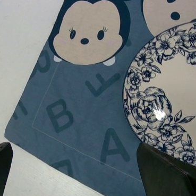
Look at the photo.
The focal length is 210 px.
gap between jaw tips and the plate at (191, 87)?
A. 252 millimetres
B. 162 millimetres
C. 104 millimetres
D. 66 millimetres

A.

